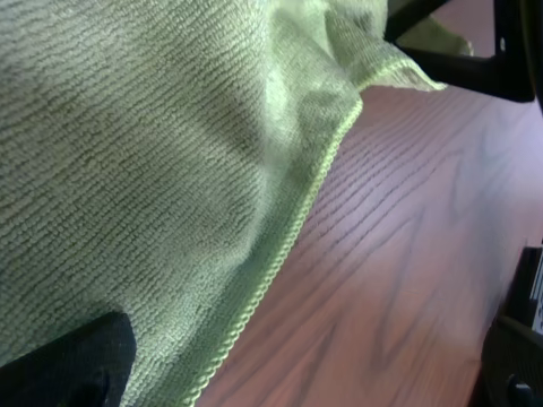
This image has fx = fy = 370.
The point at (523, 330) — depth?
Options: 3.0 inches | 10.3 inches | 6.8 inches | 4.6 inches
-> 3.0 inches
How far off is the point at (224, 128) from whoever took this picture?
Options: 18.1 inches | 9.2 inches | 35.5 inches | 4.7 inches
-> 4.7 inches
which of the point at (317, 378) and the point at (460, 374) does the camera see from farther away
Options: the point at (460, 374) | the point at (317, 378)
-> the point at (460, 374)
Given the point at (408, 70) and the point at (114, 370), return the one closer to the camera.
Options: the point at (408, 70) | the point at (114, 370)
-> the point at (114, 370)
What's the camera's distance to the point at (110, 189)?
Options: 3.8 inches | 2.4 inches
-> 3.8 inches
